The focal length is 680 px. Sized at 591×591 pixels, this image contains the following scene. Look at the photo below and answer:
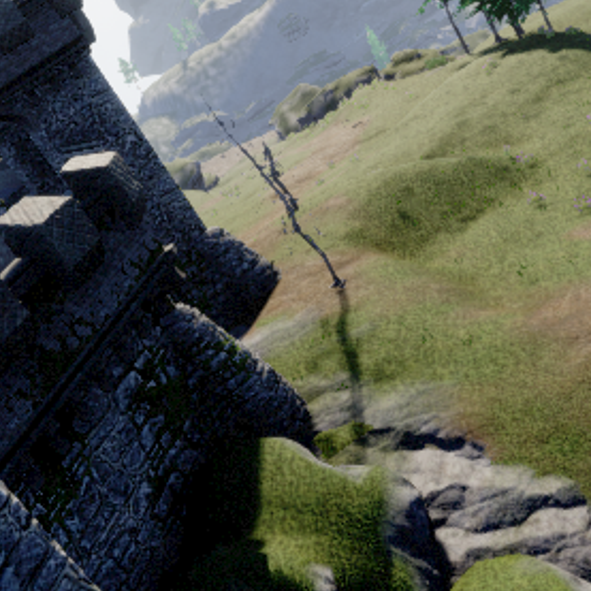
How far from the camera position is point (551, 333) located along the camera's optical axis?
64.7ft

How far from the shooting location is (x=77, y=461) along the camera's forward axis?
621 inches

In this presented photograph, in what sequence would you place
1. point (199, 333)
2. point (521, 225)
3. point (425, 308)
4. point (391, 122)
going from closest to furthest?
point (199, 333) < point (425, 308) < point (521, 225) < point (391, 122)

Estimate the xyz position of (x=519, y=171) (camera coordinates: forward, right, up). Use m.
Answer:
(30.73, 9.50, 5.49)

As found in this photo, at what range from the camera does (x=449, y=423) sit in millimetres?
18801

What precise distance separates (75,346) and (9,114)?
42.3ft

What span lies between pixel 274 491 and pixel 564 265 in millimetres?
11758

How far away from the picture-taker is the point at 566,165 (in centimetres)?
2964

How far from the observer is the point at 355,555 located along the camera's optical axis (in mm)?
15840

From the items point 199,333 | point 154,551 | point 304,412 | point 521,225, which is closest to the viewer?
point 154,551

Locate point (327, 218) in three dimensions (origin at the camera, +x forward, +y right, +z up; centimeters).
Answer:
(3233, 137, 370)

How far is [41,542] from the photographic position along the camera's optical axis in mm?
8919

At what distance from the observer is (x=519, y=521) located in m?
16.3

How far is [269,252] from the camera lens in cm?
3321

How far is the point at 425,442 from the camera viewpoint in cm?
1870

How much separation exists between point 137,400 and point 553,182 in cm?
1971

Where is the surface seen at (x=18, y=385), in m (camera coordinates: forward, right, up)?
(14.25, -5.99, -1.91)

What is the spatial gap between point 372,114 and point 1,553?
51803mm

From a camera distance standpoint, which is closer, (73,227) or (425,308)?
(73,227)

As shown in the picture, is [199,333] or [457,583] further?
[199,333]

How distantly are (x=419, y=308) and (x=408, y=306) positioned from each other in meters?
0.44

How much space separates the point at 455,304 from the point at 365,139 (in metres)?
30.8

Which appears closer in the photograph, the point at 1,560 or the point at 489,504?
the point at 1,560
